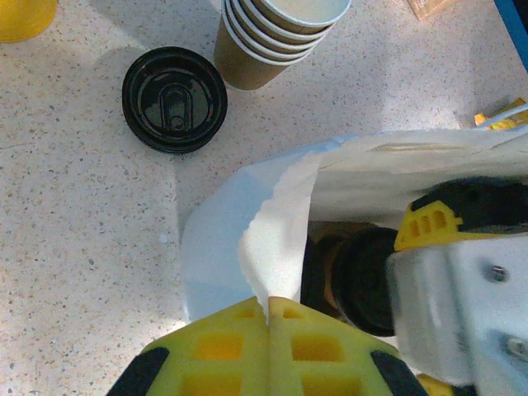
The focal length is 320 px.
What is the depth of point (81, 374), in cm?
26.9
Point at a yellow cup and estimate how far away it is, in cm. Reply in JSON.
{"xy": [25, 18], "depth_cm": 26.4}
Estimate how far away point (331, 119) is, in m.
0.389
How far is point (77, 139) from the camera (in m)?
0.289
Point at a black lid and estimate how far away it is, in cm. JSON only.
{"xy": [175, 95], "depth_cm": 29.6}
